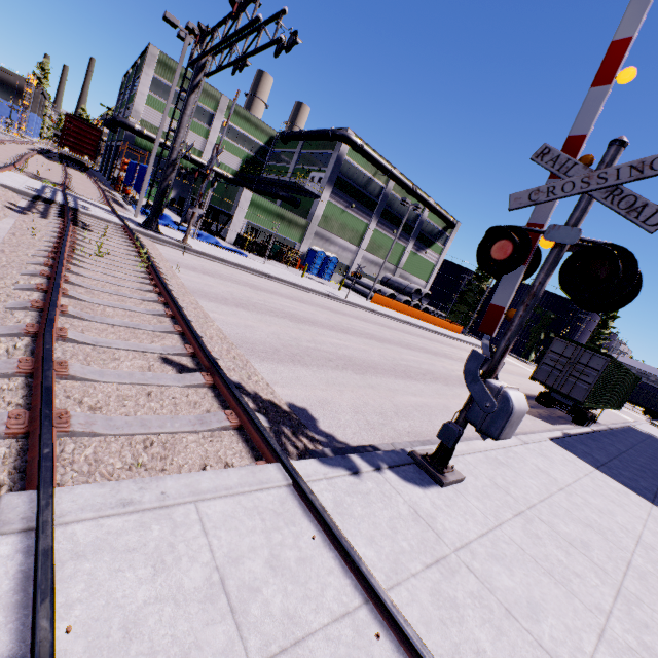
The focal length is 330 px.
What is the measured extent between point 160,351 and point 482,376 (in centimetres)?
510

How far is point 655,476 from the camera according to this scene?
11609 millimetres

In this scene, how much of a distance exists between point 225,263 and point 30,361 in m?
15.0

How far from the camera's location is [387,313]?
28953 millimetres

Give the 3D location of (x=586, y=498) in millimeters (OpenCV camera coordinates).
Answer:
(5345, 3510, 6828)

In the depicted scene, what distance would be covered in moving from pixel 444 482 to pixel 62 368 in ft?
17.0

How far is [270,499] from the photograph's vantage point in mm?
3230

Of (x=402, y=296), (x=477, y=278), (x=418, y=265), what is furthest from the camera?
(x=477, y=278)

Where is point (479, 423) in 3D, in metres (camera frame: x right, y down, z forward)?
(2.09, 1.31, 4.57)

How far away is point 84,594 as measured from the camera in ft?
6.36

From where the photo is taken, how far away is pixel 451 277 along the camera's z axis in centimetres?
7156

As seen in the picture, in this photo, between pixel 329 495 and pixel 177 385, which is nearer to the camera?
pixel 329 495

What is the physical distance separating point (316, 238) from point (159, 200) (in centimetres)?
2186

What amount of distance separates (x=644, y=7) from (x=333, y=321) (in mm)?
12534

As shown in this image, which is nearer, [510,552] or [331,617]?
[331,617]

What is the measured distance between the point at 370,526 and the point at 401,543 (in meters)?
0.35

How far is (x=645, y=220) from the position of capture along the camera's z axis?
3816 millimetres

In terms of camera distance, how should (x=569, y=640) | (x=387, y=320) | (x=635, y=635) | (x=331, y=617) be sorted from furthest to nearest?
1. (x=387, y=320)
2. (x=635, y=635)
3. (x=569, y=640)
4. (x=331, y=617)

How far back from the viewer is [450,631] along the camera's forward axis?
2.70 meters

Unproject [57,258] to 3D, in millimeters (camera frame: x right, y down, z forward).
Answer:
(-6035, -1563, 7301)

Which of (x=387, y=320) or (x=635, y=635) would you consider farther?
(x=387, y=320)

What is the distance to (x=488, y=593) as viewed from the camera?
325cm

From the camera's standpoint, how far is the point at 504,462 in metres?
6.80
